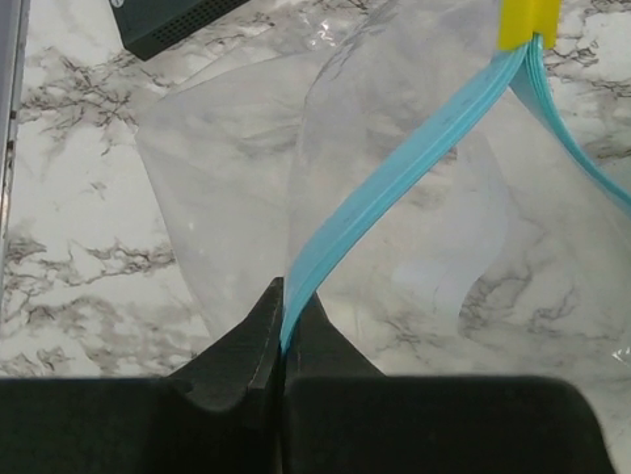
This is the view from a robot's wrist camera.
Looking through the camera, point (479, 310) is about 305 millimetres away.
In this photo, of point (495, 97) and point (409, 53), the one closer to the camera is point (495, 97).
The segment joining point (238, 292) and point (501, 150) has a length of 191 millimetres.
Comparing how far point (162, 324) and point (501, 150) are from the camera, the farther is point (162, 324).
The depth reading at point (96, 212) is 390 millimetres.
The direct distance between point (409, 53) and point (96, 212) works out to 256 millimetres.
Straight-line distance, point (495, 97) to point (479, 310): 221 millimetres.
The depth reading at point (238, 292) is 348 millimetres.
